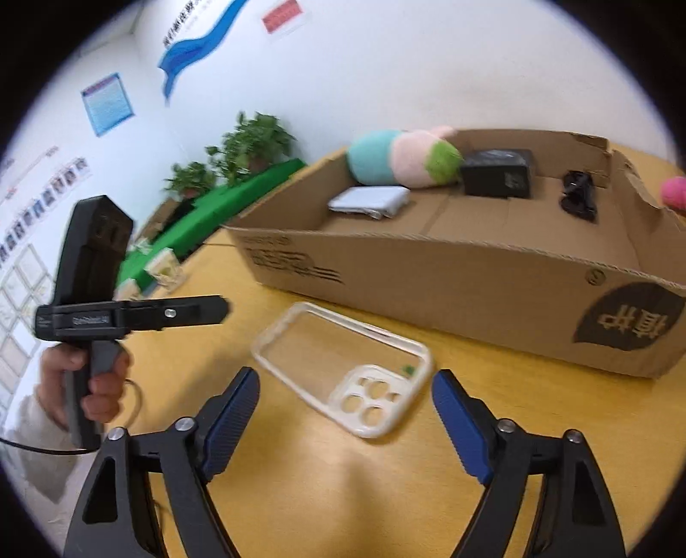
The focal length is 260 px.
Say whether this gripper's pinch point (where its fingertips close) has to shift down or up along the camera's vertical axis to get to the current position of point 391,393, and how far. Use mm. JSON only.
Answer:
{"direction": "down", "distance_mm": 29}

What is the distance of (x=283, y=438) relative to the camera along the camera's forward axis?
6.53 inches

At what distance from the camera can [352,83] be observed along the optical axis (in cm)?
80.7

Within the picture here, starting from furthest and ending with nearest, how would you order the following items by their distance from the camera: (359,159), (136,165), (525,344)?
(136,165), (359,159), (525,344)

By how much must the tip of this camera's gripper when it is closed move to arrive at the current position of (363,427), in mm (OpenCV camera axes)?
(11, 48, 25)

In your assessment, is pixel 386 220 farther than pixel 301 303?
Yes

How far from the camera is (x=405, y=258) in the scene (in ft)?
0.49

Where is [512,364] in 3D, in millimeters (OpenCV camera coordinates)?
(113, 46, 146)

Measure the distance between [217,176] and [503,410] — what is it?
1.61 metres

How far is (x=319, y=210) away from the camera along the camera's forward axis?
15.14 inches

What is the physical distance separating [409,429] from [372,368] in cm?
5.5

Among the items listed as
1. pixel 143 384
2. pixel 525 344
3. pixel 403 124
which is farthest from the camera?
pixel 403 124

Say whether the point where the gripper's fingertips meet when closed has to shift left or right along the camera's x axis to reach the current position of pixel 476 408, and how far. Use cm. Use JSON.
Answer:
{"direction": "right", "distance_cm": 4.5}

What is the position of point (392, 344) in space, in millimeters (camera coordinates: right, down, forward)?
(37, 37, 196)

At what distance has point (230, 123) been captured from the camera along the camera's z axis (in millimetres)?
1307

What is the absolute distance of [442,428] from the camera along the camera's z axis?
136 mm

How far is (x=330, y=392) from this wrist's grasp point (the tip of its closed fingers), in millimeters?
65

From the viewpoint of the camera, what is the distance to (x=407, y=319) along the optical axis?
7.76 inches

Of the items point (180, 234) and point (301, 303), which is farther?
point (180, 234)

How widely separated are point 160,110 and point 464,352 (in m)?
2.83

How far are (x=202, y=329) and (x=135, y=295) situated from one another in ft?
0.86

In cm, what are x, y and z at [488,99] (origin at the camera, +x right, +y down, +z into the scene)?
(47.9, -65.4, 59.2)

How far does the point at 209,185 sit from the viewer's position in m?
1.84

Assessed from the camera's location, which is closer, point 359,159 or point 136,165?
point 359,159

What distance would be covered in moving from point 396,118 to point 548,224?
874 mm

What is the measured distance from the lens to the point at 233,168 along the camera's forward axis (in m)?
1.21

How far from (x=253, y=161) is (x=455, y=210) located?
47.74 inches
